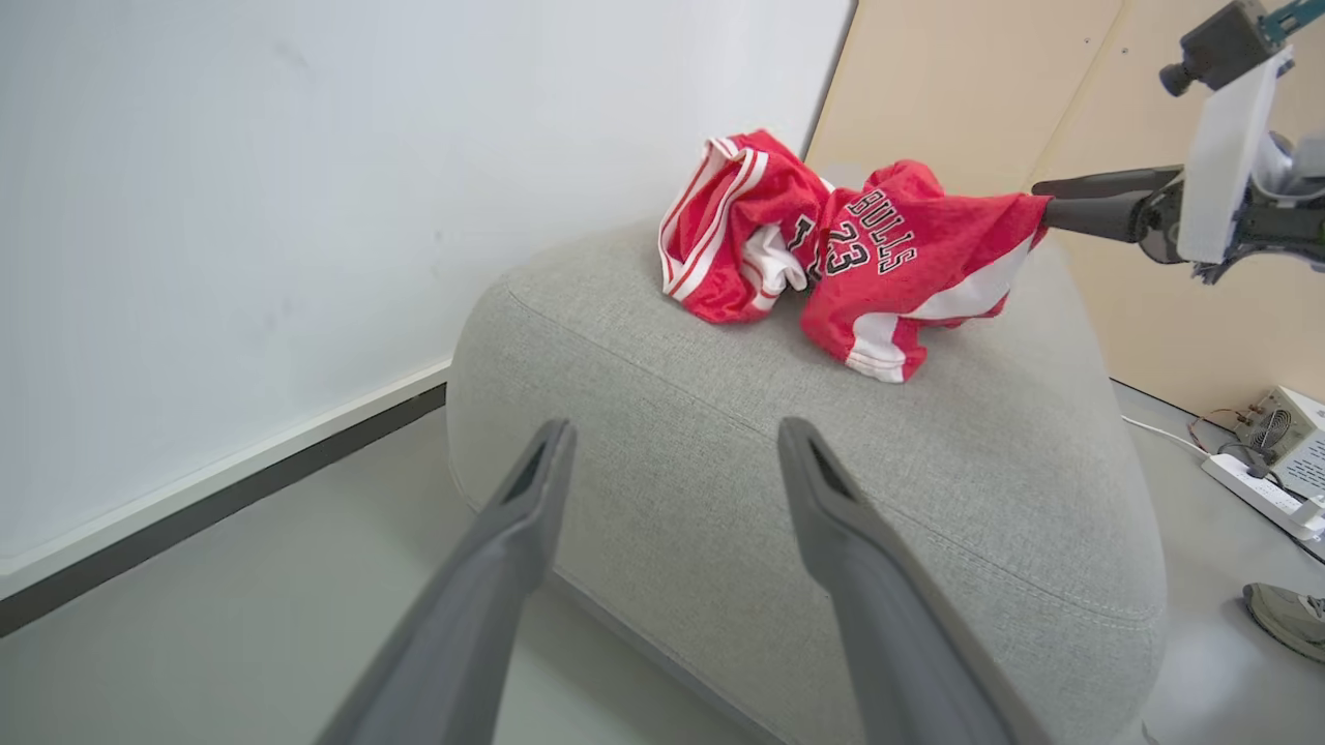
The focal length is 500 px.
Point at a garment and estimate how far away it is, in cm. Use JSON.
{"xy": [908, 255], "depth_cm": 32.4}
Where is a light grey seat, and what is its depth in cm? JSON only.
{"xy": [987, 453], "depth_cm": 31.8}
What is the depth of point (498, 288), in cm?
41.5
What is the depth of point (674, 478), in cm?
33.7
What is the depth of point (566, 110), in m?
0.678
